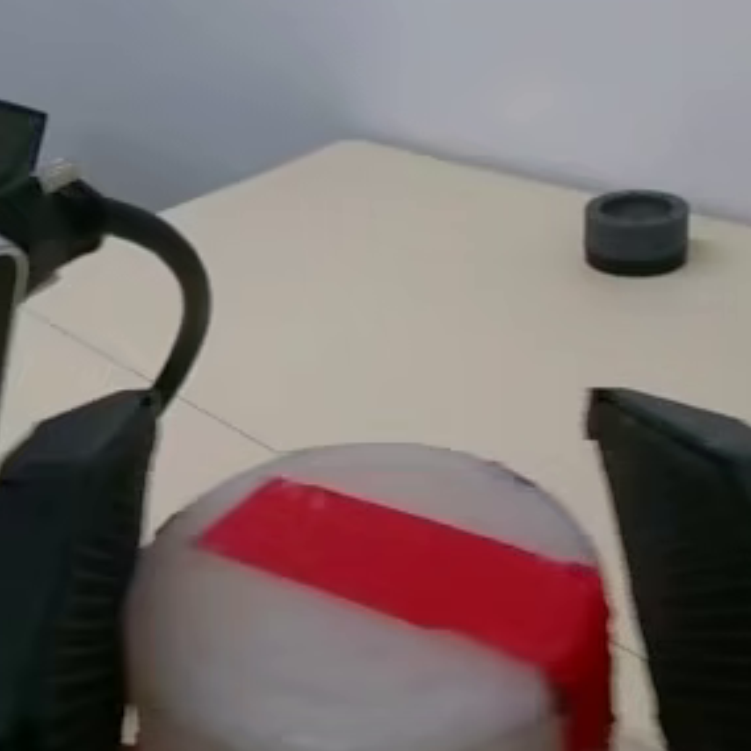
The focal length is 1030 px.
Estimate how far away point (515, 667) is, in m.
0.074
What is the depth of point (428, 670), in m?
0.075
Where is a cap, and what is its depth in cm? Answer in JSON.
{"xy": [364, 691], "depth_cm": 7.5}
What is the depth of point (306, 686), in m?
0.077
